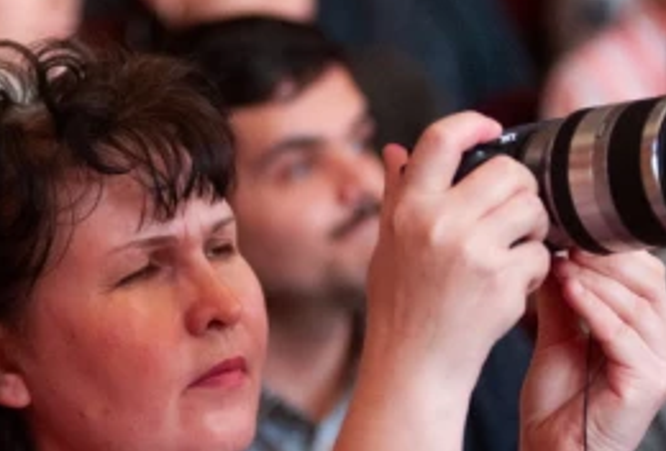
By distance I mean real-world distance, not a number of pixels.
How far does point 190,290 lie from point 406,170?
0.90 feet

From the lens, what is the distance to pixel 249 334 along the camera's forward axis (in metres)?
2.38

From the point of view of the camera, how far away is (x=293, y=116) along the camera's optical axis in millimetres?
3865

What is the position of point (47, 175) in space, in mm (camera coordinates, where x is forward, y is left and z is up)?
(2391, 170, 30)

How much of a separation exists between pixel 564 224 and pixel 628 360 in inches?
7.4

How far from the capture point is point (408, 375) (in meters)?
2.09

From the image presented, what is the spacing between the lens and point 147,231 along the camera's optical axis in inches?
93.4

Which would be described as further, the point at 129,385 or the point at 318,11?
the point at 318,11

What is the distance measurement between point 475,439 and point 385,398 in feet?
5.03

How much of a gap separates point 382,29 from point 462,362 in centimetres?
457

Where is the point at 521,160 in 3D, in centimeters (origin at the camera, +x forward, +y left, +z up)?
(216, -10, 3)

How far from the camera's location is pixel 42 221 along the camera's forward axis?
2378 millimetres

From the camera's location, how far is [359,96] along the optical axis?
4030 millimetres

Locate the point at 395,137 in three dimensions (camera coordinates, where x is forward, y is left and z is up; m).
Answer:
(4.30, -0.07, 0.09)

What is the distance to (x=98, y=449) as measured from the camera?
2.40 m

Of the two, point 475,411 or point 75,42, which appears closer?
point 75,42

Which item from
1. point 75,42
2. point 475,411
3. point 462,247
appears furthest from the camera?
point 475,411

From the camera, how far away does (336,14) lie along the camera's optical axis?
665 centimetres

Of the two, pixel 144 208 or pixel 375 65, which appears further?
pixel 375 65

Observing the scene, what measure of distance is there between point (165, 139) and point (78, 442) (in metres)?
0.19

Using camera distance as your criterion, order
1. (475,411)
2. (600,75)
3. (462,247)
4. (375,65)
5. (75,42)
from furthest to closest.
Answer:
(600,75), (375,65), (475,411), (75,42), (462,247)

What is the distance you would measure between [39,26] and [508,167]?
327 centimetres

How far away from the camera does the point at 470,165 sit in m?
2.13
